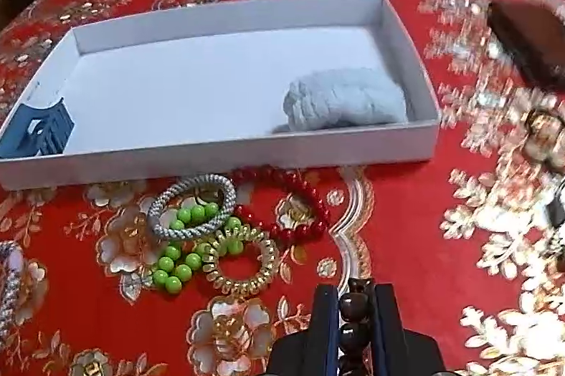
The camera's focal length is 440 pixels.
(1) Assuming x increases rightward, does the white box seen at <178, 89> have a larger x-coordinate than the image's centre pixel?
Solution: no
(2) For a narrow frame that holds only half the photo, right or left, which half should go in so the brown wallet is excluded?
Solution: left
